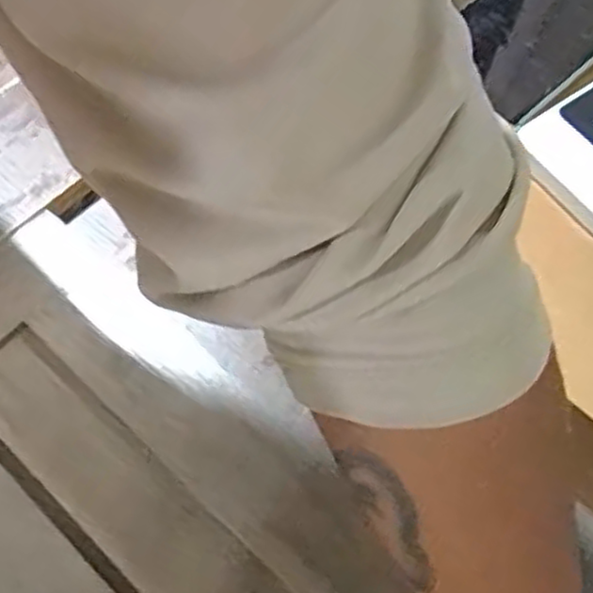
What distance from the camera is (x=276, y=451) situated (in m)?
0.386

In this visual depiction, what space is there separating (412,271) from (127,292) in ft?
0.989

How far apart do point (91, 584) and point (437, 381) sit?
9.89 inches

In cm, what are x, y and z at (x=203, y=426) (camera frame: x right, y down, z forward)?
(-4.8, 6.8, 39.1)

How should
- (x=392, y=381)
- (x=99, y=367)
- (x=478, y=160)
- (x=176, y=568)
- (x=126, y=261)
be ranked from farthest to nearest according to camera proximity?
(x=126, y=261)
(x=99, y=367)
(x=176, y=568)
(x=392, y=381)
(x=478, y=160)

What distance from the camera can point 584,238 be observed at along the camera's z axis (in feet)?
1.158

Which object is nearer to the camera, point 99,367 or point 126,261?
point 99,367

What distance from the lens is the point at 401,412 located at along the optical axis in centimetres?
19.9

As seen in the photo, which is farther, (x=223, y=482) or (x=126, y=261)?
(x=126, y=261)

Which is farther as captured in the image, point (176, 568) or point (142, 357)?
point (142, 357)

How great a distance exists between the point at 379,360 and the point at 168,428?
0.221 meters

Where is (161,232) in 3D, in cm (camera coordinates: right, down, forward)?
(-3.0, -1.4, 16.5)

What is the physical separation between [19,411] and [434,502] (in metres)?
0.262

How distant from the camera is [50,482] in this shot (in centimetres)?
38.8

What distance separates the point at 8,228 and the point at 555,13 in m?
0.354

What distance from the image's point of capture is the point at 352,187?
0.152 m

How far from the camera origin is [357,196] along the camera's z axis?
0.505ft

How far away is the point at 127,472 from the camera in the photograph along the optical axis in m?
0.387

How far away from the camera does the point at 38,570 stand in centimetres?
37.1

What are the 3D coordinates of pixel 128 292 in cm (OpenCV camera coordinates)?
(-9.8, -0.3, 43.7)

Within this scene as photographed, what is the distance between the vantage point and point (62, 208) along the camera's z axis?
45.2cm

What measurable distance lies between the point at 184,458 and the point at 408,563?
0.551 feet

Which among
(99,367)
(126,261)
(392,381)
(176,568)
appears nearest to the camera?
(392,381)
